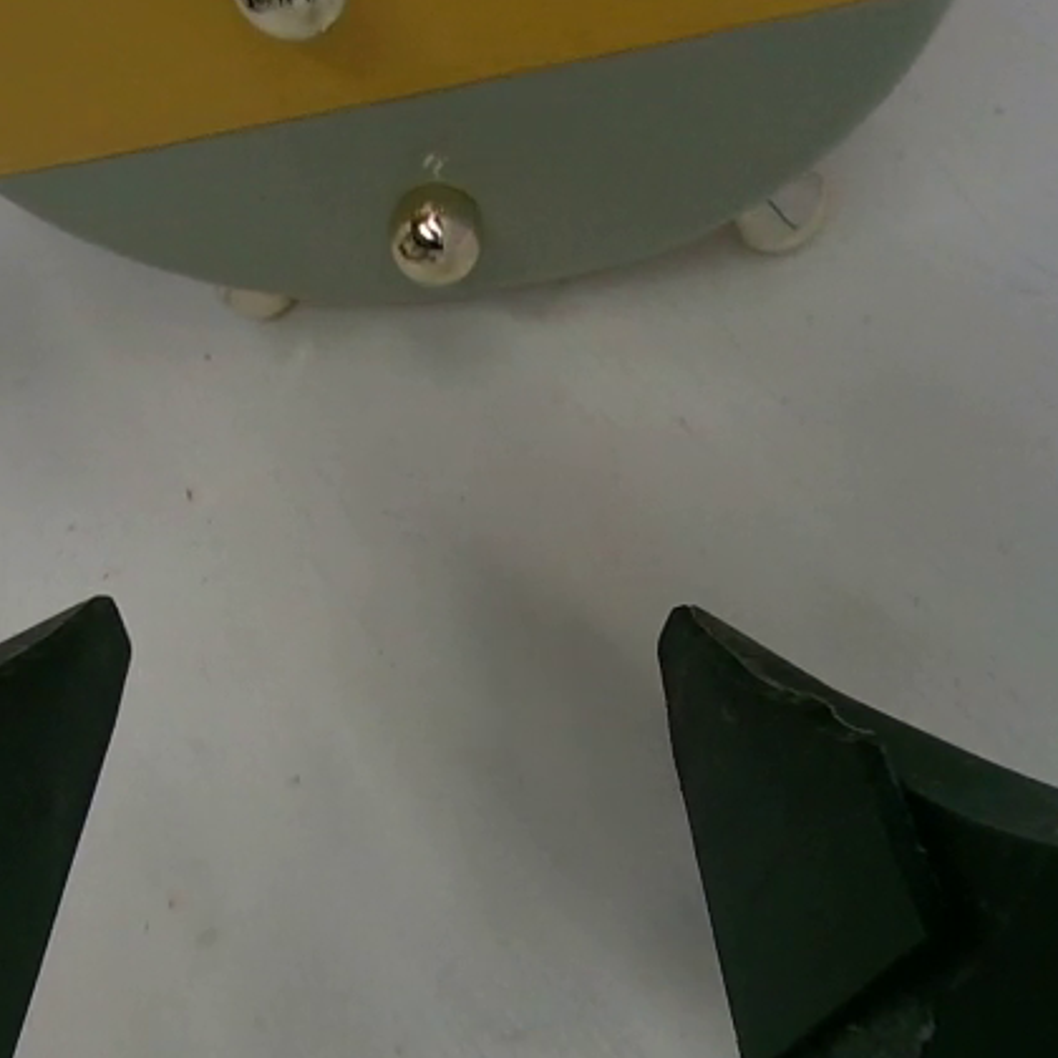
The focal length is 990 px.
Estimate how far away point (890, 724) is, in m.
0.098
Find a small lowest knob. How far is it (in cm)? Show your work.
Position in the image: (439, 222)
Edge pixels: (437, 185), (437, 285)
Apparent span = 285 − 185 = 100 px
Physical span ≈ 2.2 cm
Depth = focal length × physical span ÷ apparent span = 990 × 2.2 ÷ 100 = 21.8 cm
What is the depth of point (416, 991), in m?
0.231
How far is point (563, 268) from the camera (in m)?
0.253
